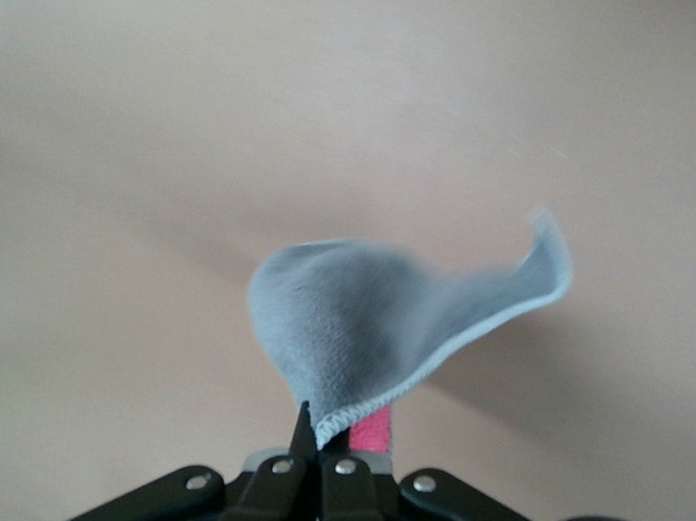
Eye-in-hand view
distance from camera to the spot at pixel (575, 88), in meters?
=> ~0.397 m
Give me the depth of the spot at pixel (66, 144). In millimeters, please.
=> ~545 mm
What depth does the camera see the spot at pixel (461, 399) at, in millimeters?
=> ~454 mm
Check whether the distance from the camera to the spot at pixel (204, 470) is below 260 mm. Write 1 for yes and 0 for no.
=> 1
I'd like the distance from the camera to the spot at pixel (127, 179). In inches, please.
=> ~20.8 in
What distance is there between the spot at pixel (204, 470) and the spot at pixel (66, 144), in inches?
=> ~21.4 in
